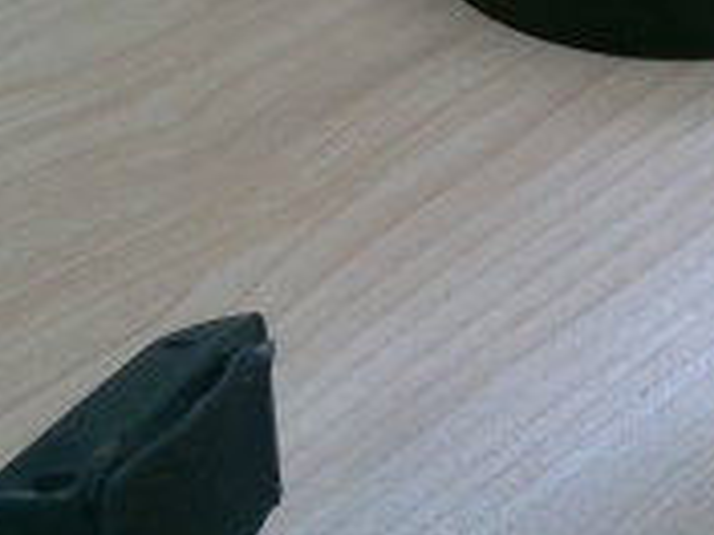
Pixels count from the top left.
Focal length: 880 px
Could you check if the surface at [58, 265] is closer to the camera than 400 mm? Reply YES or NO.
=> YES.
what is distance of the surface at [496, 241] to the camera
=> Approximately 172 mm.
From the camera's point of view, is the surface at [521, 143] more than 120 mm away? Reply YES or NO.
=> YES.
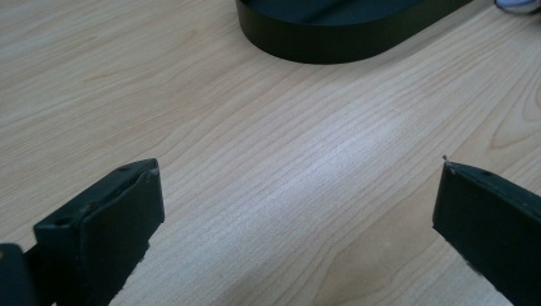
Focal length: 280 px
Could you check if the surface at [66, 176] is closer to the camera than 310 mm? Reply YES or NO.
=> YES.
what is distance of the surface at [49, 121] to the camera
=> Approximately 194 mm.
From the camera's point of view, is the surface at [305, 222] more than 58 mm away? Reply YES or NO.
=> YES.
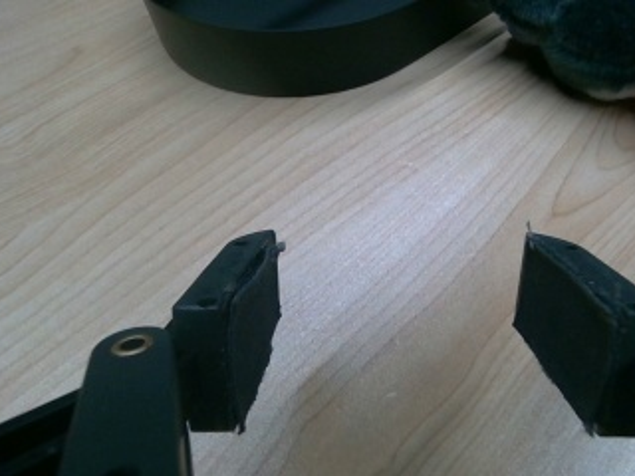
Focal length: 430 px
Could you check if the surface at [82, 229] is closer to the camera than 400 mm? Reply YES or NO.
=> YES.
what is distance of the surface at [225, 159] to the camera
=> Approximately 173 mm.
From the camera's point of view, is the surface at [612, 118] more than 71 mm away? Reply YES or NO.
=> YES.
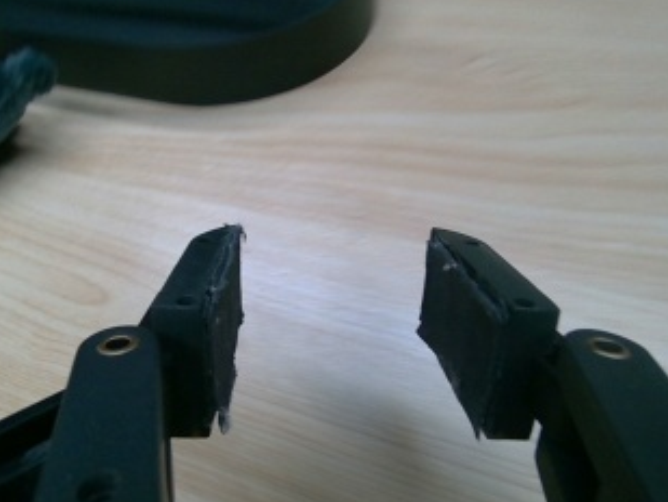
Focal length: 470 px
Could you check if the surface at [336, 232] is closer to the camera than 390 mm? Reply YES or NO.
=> YES.
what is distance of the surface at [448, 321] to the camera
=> Approximately 91 mm.
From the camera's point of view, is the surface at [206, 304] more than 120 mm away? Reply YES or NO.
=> NO.
